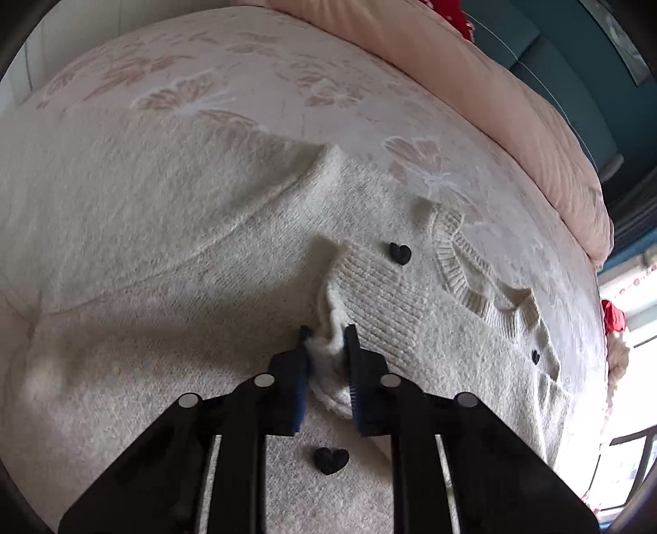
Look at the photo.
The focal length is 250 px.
Q1. From where this photo was taken, how far away is the surface at <178, 290> (inches)?
A1. 4.3

Q2. Give me the depth of the surface at <240, 318>. I need it in inches.
A2. 4.5

Q3. What is the distance between the camera and the surface at <290, 445> (inches)?
A3. 3.9

Q4. Compute the depth of the surface at <407, 344> in camera coordinates. I need it in inches.
A4. 5.5

